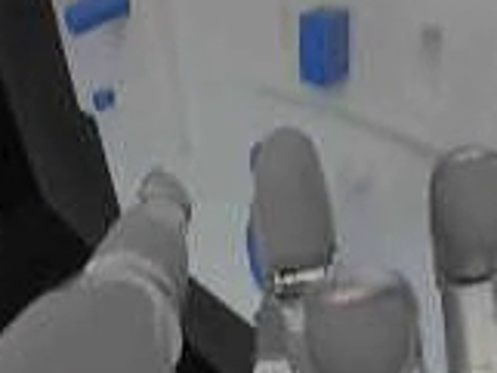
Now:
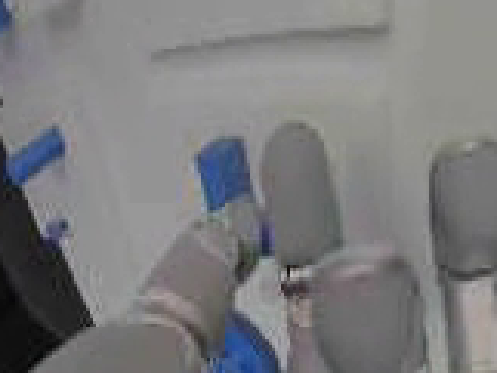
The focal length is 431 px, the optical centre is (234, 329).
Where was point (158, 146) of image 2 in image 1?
[243, 12]
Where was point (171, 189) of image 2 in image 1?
[247, 61]
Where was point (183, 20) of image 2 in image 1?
out of view
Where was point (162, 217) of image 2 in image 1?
[230, 91]
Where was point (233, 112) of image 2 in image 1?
out of view
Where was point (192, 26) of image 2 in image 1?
out of view
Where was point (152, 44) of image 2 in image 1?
out of view
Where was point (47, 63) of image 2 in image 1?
out of view
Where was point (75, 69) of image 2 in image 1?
out of view
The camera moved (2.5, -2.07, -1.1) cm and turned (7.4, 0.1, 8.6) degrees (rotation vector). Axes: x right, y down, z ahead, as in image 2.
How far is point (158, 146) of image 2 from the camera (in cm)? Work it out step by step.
In image 1: (243, 12)
Lens distortion: too large to triangulate
Depth ≈ 20.3 cm
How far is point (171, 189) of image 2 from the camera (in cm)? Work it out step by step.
In image 1: (247, 61)
Lens distortion: too large to triangulate
Depth ≈ 21.7 cm
